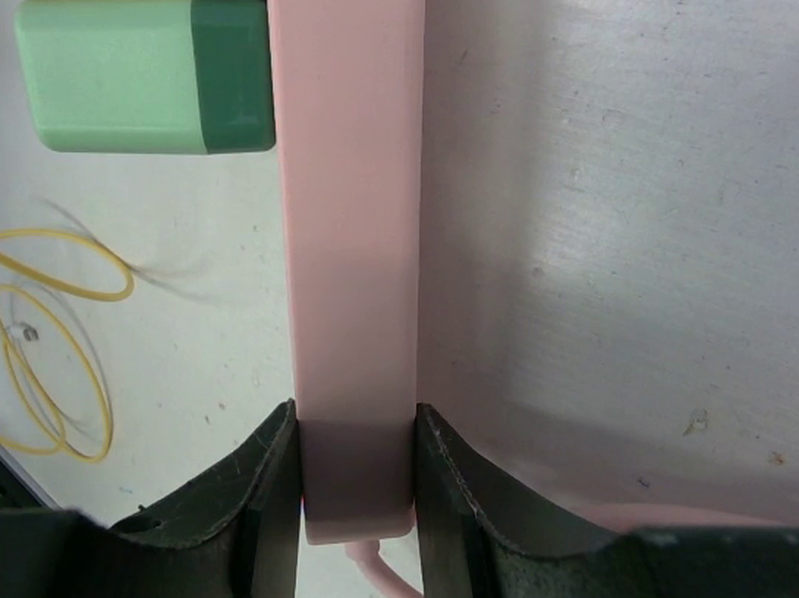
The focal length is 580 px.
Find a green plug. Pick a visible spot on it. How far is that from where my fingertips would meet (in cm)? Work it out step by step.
Where the fingertips would meet: pixel (361, 417), depth ≈ 14.9 cm
Green plug: pixel (142, 75), depth ≈ 9.9 cm
Ahead = object depth - fingertip depth = 9.9 - 14.9 = -5.0 cm
Right of the fingertips ≈ -3.8 cm
Down from the fingertips ≈ -6.5 cm
Total distance = √(ahead² + right² + down²) = √((-5.0)² + (-3.8)² + (-6.5)²) = 9.0 cm
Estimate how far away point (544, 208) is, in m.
0.124
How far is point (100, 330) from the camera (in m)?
0.274
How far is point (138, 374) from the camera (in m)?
0.265
